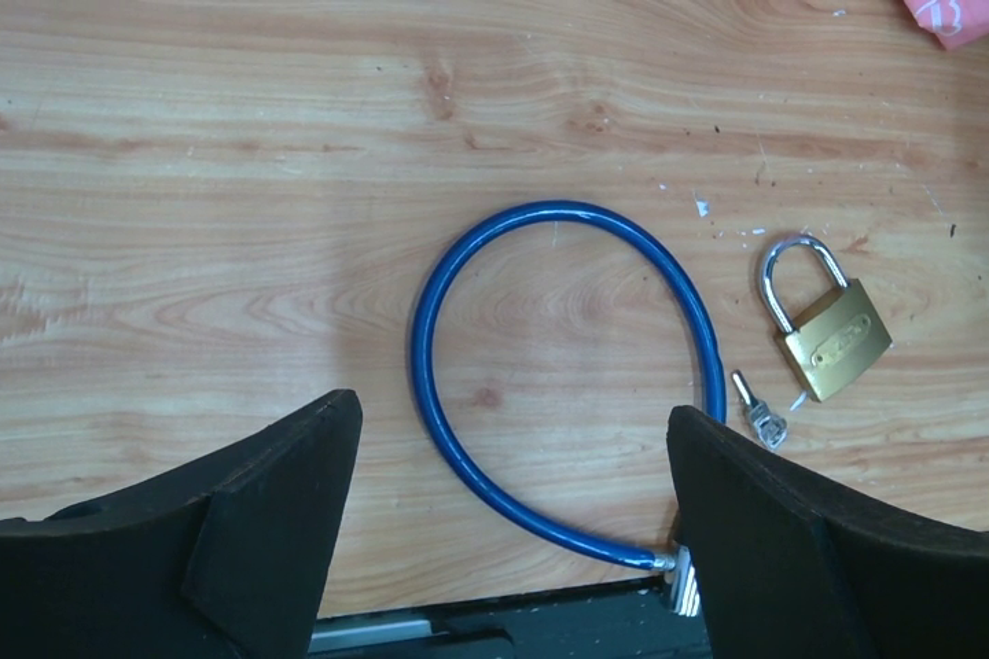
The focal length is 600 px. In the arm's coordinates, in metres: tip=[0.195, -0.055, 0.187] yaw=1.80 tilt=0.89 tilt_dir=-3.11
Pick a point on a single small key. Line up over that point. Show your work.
Single small key: pixel (757, 409)
Where the gripper would land: (440, 364)
Gap right in the image ≈ 0.196 m
Gap up in the image ≈ -0.028 m
Image right, in the arm's axes = (cos(yaw), sin(yaw)) = (cos(1.80), sin(1.80)) = (-0.227, 0.974)
Image up, in the arm's axes = (-sin(yaw), cos(yaw)) = (-0.974, -0.227)
Move = gap right * image right + gap up * image up = 0.196 * (-0.227, 0.974) + (-0.028) * (-0.974, -0.227) = (-0.017, 0.197) m
Goal = tip + move = (0.195, -0.055) + (-0.017, 0.197) = (0.178, 0.142) m
Distance to move = sqrt((-0.017)^2 + 0.197^2) = 0.198 m
Already lined up (within 0.02 m)? 0.198 >= 0.02, so no
